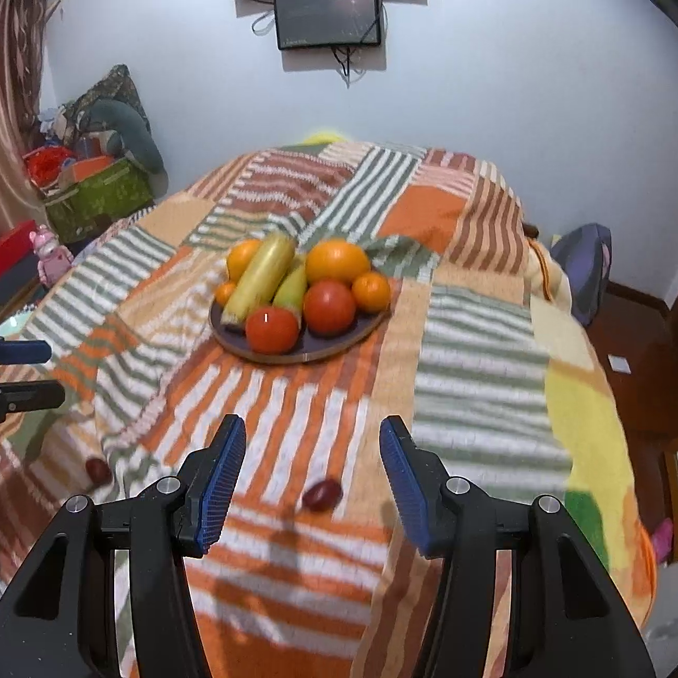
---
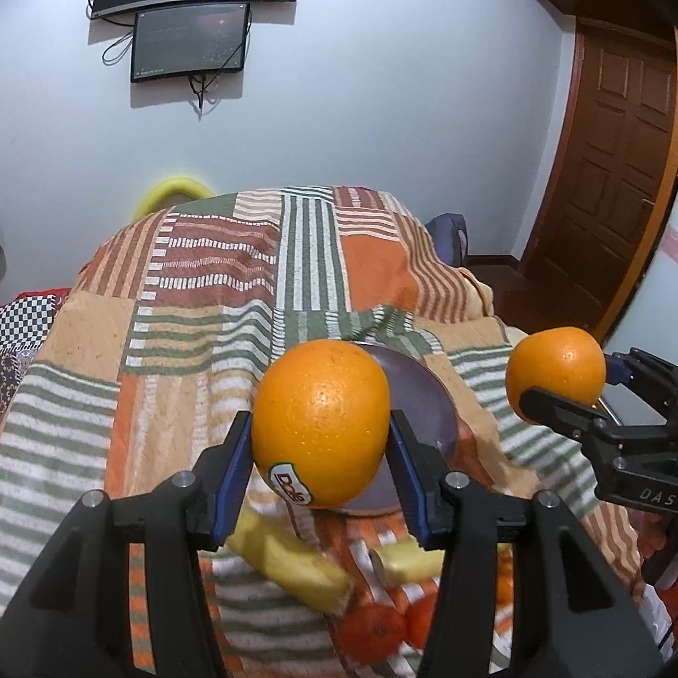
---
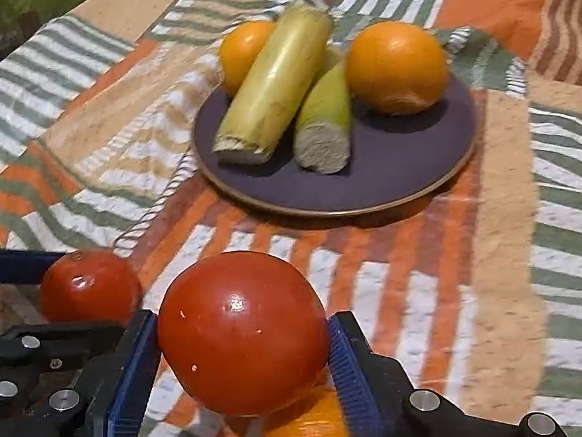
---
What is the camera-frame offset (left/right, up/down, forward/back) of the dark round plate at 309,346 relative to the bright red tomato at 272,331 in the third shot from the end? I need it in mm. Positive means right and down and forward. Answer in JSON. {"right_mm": 32, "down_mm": 14, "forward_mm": 21}
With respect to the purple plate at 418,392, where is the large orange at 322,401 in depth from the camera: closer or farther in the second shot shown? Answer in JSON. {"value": "closer"}
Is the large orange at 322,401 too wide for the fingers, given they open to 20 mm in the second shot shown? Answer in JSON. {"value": true}
